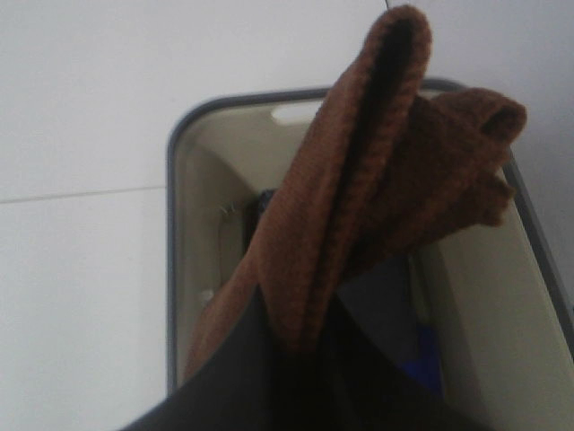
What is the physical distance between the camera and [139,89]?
590mm

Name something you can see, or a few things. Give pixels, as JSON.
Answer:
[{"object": "folded rust-brown towel", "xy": [358, 197]}]

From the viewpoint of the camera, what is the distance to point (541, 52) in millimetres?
578

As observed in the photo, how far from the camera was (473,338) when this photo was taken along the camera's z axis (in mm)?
360

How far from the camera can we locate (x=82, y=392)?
45.0cm

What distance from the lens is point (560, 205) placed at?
1.626 ft

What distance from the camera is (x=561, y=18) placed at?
601 millimetres

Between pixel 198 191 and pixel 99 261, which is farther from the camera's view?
pixel 99 261

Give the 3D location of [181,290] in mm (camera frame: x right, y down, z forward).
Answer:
(-69, 59, 294)

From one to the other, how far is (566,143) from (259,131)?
377 mm

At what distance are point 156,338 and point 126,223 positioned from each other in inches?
5.36

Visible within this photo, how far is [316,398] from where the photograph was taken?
93 mm

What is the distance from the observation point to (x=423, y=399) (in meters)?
0.07

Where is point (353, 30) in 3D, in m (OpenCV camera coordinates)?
(0.094, -0.239, 0.635)

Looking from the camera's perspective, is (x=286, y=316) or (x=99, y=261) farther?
(x=99, y=261)

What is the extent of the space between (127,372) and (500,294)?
35.8 cm

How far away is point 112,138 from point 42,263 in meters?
0.17
